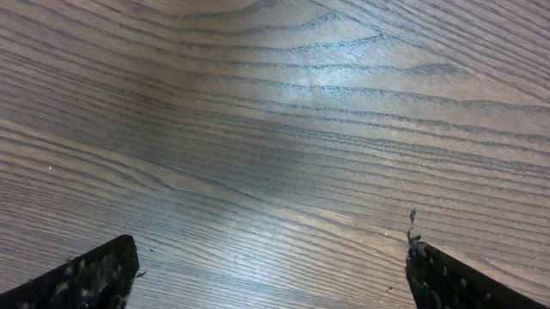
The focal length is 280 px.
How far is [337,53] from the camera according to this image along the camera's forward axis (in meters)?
0.167

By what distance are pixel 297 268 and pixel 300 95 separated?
0.129 metres

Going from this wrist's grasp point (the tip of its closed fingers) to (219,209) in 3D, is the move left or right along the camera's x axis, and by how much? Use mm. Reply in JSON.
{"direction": "left", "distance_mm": 38}

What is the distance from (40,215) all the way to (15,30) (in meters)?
0.114

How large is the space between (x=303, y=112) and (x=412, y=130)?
7.5 cm

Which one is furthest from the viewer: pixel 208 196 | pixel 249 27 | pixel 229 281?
pixel 229 281

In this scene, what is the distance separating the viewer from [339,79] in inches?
6.76

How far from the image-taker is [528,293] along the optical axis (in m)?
0.239

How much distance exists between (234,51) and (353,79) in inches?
2.93

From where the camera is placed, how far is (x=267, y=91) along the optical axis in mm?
171

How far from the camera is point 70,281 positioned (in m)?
0.065

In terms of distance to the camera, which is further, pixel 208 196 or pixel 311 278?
pixel 311 278

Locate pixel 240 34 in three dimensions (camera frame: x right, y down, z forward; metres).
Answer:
(-0.020, -0.070, 0.160)

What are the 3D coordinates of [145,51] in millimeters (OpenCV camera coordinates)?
(-74, -60, 159)

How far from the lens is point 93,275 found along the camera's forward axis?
7.3cm

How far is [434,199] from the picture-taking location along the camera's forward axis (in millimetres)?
203

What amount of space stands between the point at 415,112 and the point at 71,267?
190mm

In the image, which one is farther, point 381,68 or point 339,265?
point 339,265

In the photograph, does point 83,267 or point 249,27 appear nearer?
point 83,267

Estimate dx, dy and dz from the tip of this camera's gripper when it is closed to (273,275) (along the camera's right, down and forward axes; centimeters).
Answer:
(-0.1, 5.8, 11.8)

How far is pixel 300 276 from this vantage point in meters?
0.215

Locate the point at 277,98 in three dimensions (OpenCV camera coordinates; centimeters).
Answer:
(0.1, -3.5, 17.2)

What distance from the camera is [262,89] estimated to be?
17.0 centimetres

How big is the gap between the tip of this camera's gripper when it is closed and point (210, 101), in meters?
0.107

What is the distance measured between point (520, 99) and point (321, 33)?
0.143 metres

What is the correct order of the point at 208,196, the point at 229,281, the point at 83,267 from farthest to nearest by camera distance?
1. the point at 229,281
2. the point at 208,196
3. the point at 83,267

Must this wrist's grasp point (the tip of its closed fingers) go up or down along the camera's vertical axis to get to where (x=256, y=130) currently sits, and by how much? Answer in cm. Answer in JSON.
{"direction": "up", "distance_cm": 5.0}
